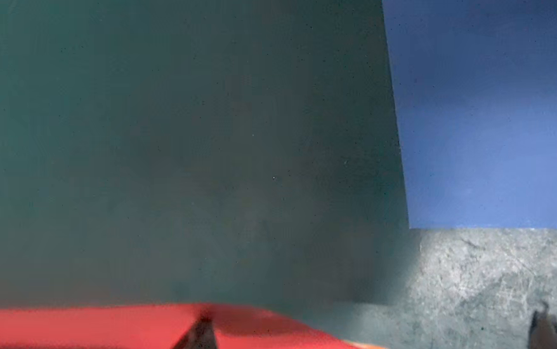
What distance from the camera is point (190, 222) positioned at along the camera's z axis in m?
0.310

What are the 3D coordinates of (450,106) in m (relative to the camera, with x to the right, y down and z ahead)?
(0.084, -0.030, 0.194)

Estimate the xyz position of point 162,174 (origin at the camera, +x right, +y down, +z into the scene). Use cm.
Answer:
(-7.5, -0.3, 31.6)

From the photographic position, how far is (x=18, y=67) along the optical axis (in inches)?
15.04

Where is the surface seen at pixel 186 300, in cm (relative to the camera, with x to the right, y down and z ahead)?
(-5.8, 7.7, 32.7)

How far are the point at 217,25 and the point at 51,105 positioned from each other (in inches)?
6.83

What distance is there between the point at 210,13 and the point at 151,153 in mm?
103

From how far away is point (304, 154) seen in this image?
9.80 inches

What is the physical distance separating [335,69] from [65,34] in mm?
225

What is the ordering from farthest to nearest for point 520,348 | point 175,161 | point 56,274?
1. point 56,274
2. point 175,161
3. point 520,348

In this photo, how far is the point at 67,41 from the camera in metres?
0.344

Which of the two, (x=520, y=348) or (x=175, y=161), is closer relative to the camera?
(x=520, y=348)

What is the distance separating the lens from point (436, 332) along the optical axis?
22.7cm

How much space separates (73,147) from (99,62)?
0.069 meters

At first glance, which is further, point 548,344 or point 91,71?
point 91,71

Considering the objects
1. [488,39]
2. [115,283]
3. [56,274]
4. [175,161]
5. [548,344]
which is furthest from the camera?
[56,274]

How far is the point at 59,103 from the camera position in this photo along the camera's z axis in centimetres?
36.2

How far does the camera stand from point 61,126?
1.200 ft

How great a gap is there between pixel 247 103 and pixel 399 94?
0.097 meters

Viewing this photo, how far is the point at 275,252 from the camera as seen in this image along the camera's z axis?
0.904 ft

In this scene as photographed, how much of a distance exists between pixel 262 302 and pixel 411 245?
0.356 ft

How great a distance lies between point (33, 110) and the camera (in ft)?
1.253

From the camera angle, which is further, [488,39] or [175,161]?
[175,161]
